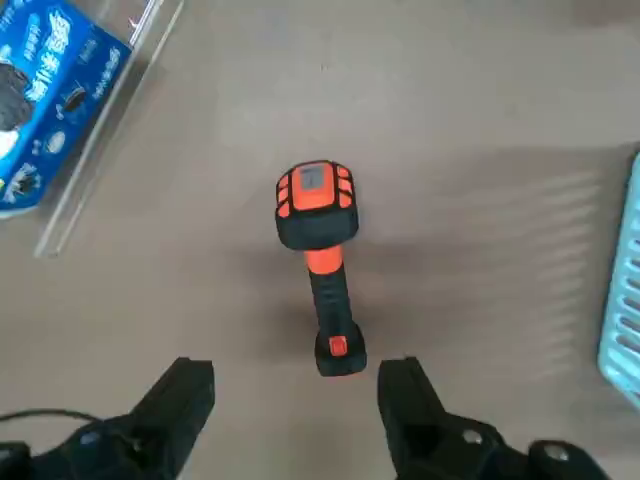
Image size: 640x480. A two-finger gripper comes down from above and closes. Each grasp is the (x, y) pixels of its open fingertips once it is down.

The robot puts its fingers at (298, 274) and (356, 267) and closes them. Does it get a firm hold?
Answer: Yes

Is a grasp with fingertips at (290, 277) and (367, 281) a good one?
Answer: Yes

